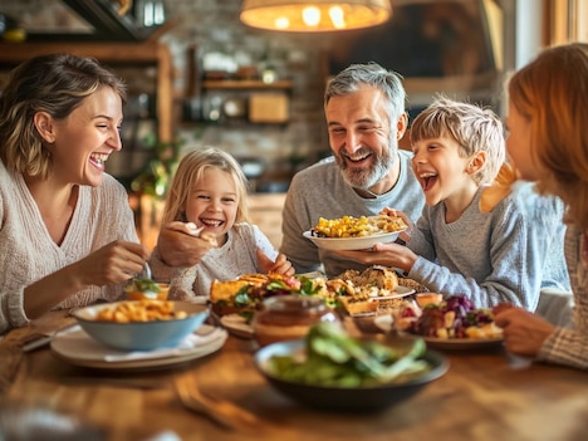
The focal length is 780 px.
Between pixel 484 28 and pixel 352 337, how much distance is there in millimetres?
5198

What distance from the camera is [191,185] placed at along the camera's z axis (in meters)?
2.90

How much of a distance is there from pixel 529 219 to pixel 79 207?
140cm

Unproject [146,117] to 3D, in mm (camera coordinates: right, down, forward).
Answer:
(-1425, -996, 7650)

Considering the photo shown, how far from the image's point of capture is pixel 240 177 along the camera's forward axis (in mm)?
2991

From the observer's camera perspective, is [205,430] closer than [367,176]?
Yes

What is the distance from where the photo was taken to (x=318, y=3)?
2524 mm

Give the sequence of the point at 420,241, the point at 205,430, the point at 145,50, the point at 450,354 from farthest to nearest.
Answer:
the point at 145,50, the point at 420,241, the point at 450,354, the point at 205,430

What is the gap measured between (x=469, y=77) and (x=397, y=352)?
5.59 metres

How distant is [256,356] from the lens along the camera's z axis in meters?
1.25

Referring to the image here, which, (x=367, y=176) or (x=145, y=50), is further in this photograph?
(x=145, y=50)

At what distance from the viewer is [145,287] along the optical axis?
1.89m

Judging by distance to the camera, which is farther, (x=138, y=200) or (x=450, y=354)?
(x=138, y=200)

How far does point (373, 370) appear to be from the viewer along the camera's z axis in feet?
3.82

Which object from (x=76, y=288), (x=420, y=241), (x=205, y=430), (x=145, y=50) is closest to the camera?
(x=205, y=430)

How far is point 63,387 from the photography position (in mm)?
1364

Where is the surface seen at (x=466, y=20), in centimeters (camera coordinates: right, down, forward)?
(142, -164, 638)

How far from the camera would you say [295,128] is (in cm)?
812

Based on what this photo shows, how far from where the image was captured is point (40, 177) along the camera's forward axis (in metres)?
2.45

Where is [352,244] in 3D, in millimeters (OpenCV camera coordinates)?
(171, 70, 2288)

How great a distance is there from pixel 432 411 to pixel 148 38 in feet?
21.4

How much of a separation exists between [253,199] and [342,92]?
4357 mm

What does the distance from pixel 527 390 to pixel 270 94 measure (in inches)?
273
